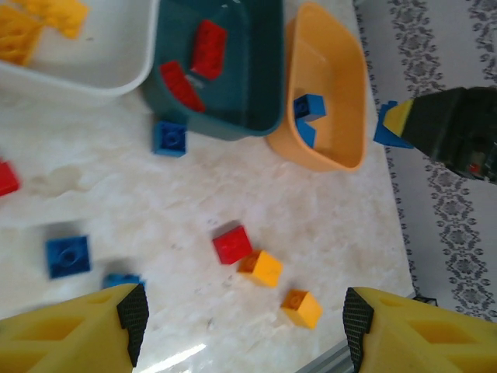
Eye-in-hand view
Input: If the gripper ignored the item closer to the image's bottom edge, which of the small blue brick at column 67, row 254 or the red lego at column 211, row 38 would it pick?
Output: the red lego
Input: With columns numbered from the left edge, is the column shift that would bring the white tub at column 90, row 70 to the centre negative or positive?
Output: positive
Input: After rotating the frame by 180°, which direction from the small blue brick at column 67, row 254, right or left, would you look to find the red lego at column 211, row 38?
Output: left
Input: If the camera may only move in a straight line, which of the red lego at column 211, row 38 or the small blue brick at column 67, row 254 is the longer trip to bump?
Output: the red lego
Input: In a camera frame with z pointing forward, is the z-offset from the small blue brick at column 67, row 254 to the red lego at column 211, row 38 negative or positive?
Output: positive
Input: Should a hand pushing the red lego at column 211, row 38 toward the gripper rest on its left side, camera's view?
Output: yes
